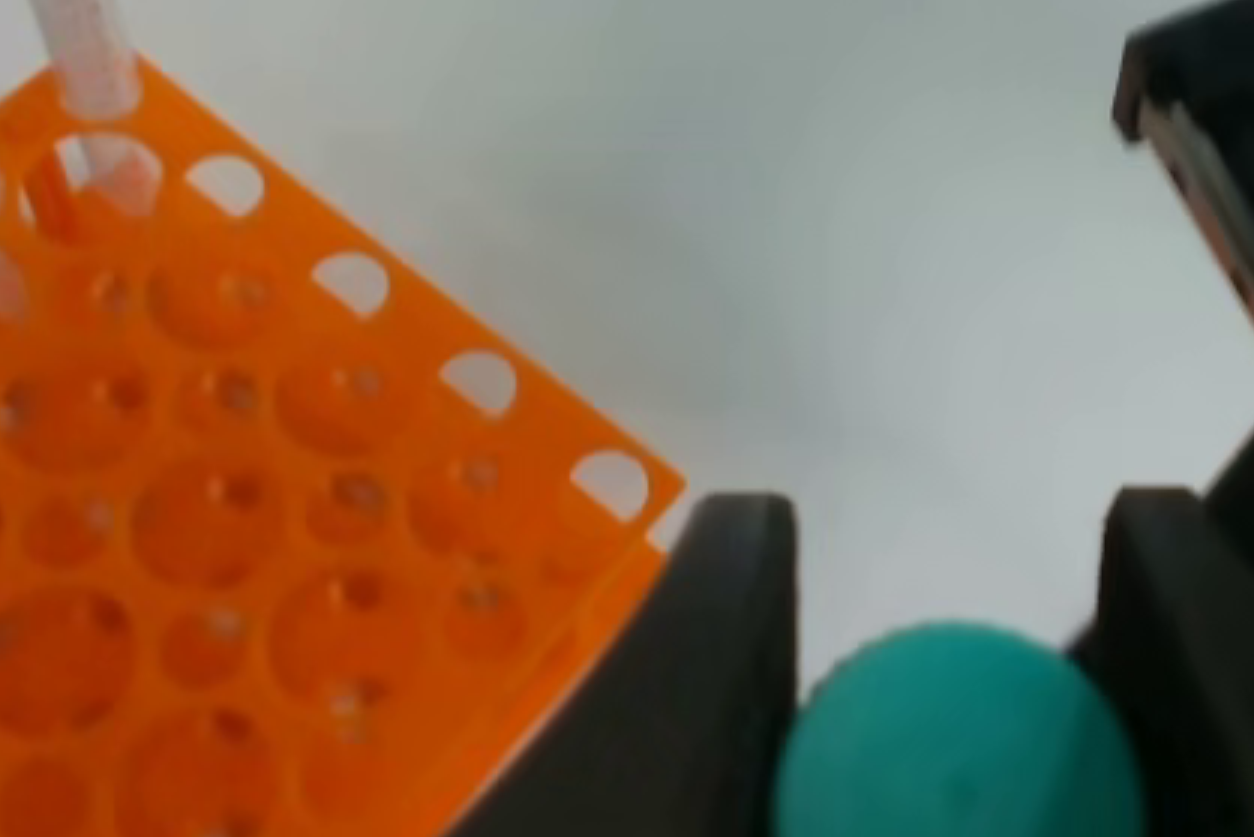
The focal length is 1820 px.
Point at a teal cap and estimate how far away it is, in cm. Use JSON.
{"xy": [955, 784], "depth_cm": 10.1}
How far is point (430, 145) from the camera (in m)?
0.442
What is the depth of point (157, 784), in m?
0.332
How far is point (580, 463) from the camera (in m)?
0.380
